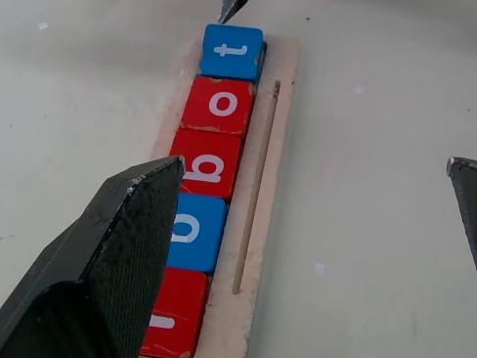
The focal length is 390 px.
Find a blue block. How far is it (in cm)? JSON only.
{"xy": [200, 213], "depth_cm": 16.1}
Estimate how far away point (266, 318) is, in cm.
15.1
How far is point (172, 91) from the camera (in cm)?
20.2
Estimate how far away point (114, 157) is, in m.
0.183
